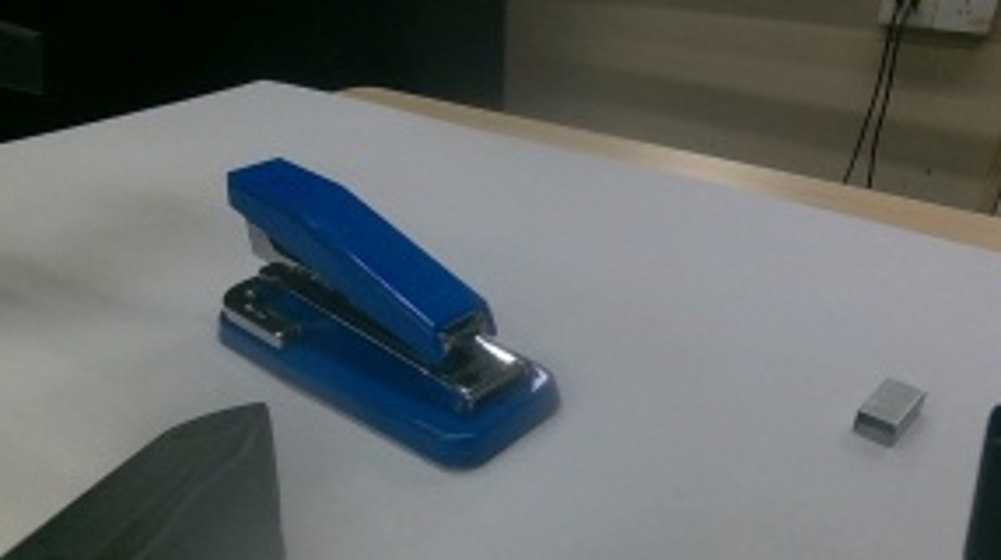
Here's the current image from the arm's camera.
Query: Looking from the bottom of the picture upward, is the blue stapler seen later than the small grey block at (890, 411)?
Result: yes
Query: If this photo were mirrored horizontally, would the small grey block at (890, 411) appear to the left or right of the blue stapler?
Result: left
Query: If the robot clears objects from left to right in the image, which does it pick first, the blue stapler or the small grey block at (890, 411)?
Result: the blue stapler
